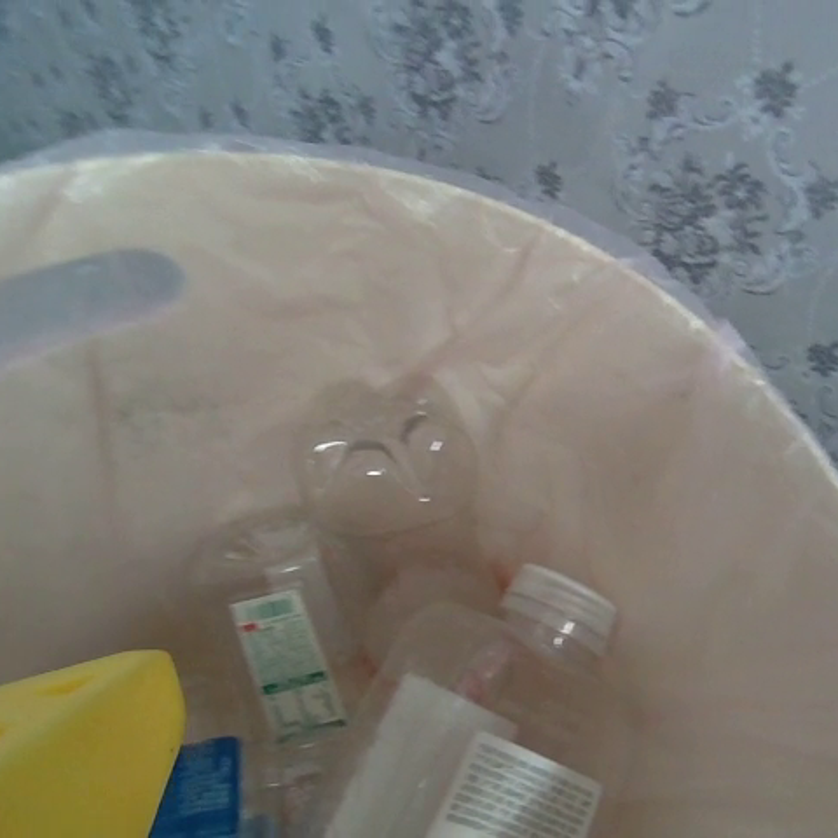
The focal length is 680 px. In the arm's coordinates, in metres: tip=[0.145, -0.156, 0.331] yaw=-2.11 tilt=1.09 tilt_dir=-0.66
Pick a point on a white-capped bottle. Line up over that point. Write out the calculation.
White-capped bottle: at (508, 699)
Spot straight below the gripper: (418, 810)
Error right in the image ≈ 0.029 m
Error up in the image ≈ 0.035 m
Image right, in the arm's axes = (cos(yaw), sin(yaw)) = (cos(-2.11), sin(-2.11)) = (-0.513, -0.858)
Image up, in the arm's axes = (-sin(yaw), cos(yaw)) = (0.858, -0.513)
Move = error right × image right + error up × image up = 0.029 × (-0.513, -0.858) + 0.035 × (0.858, -0.513) = (0.015, -0.043) m
Goal = tip + move = (0.145, -0.156) + (0.015, -0.043) = (0.160, -0.199) m
Distance to move = √(0.015² + (-0.043)²) = 0.046 m
Lined up before the move (within 0.02 m)? 0.046 ≥ 0.02, so no
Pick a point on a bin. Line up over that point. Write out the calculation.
Bin: at (718, 472)
Spot straight below the gripper: (418, 810)
Error right in the image ≈ 0.069 m
Error up in the image ≈ 0.072 m
Image right, in the arm's axes = (cos(yaw), sin(yaw)) = (cos(-2.11), sin(-2.11)) = (-0.513, -0.858)
Image up, in the arm's axes = (-sin(yaw), cos(yaw)) = (0.858, -0.513)
Move = error right × image right + error up × image up = 0.069 × (-0.513, -0.858) + 0.072 × (0.858, -0.513) = (0.026, -0.096) m
Goal = tip + move = (0.145, -0.156) + (0.026, -0.096) = (0.171, -0.252) m
Distance to move = √(0.026² + (-0.096)²) = 0.099 m
Lined up before the move (within 0.02 m)? 0.099 ≥ 0.02, so no
